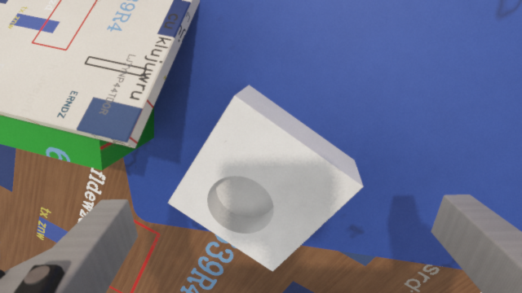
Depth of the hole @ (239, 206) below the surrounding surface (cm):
1.3 centimeters
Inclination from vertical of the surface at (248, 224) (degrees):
0 deg
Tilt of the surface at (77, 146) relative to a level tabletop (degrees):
0 deg
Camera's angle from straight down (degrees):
25 deg
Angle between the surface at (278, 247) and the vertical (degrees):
90 deg
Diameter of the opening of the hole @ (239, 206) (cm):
3.3 centimeters
